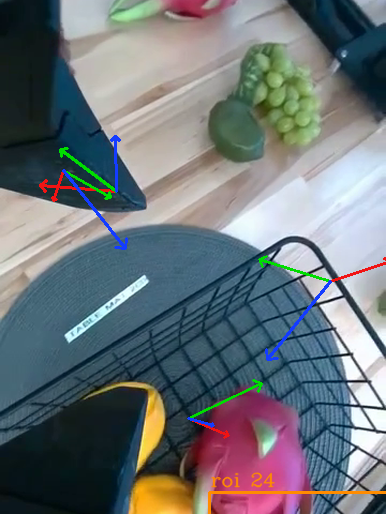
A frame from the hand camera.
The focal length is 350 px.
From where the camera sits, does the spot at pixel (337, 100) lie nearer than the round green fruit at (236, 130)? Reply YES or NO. NO
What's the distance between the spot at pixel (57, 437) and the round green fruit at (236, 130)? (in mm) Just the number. 367
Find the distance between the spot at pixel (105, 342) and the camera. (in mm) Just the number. 342
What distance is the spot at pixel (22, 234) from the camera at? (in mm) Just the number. 354
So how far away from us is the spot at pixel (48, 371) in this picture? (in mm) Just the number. 326
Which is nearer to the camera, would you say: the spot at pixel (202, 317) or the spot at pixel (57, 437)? spot at pixel (57, 437)
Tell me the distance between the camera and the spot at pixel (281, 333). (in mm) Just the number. 376
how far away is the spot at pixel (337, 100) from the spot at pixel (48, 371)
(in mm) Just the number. 490
